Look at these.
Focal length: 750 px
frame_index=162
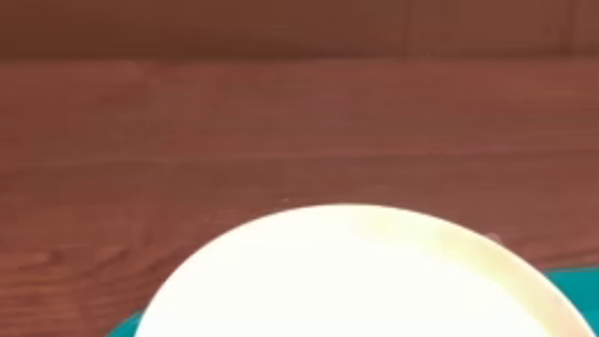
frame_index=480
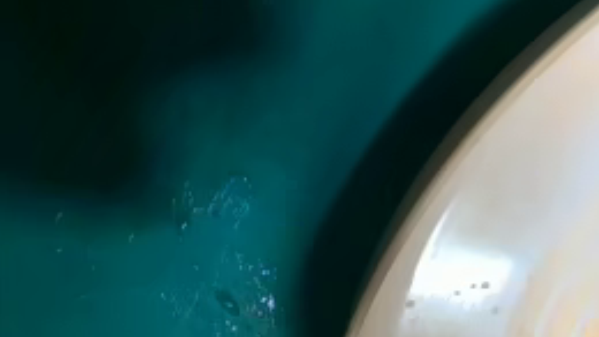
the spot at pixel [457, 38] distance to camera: 110 millimetres
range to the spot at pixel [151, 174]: 113 millimetres
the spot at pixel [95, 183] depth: 112 millimetres
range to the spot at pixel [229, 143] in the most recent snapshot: 112 millimetres
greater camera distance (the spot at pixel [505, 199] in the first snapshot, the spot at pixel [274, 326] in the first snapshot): The spot at pixel [505, 199] in the first snapshot
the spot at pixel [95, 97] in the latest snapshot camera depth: 107 millimetres
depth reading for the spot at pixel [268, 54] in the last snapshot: 108 millimetres
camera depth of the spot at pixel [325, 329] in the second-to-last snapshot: 326 millimetres
